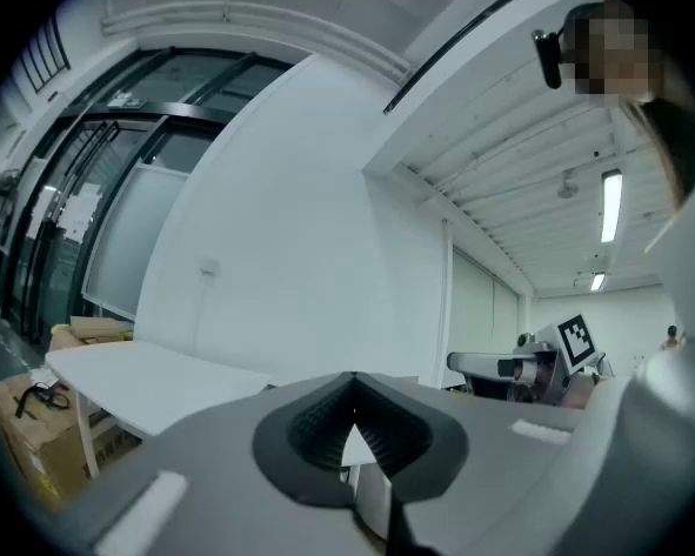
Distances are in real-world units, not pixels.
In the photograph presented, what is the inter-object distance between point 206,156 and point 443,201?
2.212 meters

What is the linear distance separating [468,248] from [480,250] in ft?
0.689

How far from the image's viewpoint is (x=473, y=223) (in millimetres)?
2009

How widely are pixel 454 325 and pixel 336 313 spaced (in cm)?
159.5

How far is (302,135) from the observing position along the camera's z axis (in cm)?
125.0

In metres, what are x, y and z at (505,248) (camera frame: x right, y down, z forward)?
(2.577, -0.506, 2.313)

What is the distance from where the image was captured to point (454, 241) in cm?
218.7

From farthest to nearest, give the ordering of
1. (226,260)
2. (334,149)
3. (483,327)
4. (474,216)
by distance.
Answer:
1. (483,327)
2. (474,216)
3. (334,149)
4. (226,260)

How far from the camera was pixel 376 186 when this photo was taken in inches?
58.77

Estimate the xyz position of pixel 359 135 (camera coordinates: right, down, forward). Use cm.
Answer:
(10.9, -144.7, 153.1)

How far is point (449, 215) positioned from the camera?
70.93 inches

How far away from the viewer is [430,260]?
165.1 cm

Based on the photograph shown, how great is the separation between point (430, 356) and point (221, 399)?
158.7 centimetres

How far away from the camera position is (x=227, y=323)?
852 mm

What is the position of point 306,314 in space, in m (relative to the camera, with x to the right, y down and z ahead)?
(-0.251, 0.221, 1.053)

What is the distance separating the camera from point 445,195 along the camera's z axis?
1.791 m

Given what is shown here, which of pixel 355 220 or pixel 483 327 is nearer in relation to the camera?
pixel 355 220

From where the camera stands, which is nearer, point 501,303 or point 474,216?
point 474,216

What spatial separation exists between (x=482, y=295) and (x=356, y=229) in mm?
2367

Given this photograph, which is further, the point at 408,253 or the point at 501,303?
the point at 501,303

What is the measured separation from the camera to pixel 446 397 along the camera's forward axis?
2.67 inches

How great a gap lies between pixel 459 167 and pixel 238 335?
2.307 metres

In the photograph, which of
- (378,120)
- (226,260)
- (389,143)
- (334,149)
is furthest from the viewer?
(378,120)
